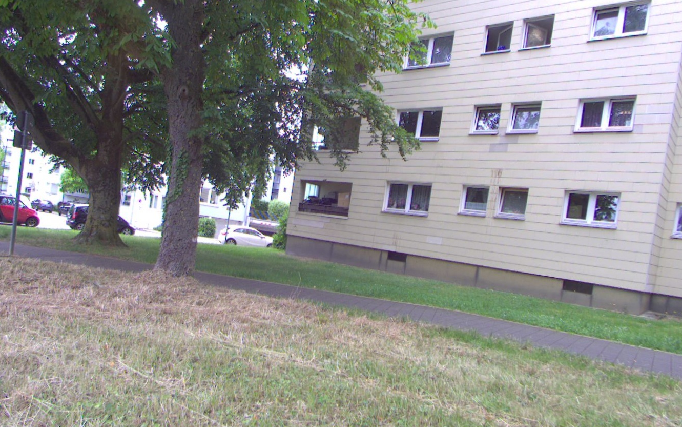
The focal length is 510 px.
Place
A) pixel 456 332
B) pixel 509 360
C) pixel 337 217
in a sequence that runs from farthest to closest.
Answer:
1. pixel 337 217
2. pixel 456 332
3. pixel 509 360

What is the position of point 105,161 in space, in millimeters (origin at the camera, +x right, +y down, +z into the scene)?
(-7221, -1527, 15036)

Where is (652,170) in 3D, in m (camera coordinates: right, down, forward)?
(8.37, -1.08, 14.64)

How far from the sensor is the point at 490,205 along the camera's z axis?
17150 mm

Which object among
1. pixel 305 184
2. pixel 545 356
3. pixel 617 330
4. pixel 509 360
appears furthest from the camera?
pixel 305 184

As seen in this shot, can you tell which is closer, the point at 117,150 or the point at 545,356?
the point at 545,356

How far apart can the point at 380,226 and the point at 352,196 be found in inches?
70.5

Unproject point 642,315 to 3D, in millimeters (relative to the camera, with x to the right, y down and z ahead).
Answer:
(8138, 2701, 14403)

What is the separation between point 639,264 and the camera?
14.5 m

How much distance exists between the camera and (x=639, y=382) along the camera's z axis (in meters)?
5.99

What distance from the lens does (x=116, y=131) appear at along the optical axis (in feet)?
50.3

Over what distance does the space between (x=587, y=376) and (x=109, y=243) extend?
13.2 m

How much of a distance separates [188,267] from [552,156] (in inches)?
491

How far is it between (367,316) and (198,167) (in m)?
3.43

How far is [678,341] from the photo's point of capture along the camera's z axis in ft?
32.7

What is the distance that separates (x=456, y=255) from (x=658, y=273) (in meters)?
5.69

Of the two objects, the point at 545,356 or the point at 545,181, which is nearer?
the point at 545,356

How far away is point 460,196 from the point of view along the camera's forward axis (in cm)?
1786

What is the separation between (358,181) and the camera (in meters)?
20.5

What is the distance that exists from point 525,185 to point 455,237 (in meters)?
2.76

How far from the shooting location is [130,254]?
1353cm

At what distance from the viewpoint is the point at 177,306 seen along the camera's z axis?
6.12m

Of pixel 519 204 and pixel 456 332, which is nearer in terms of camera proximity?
pixel 456 332
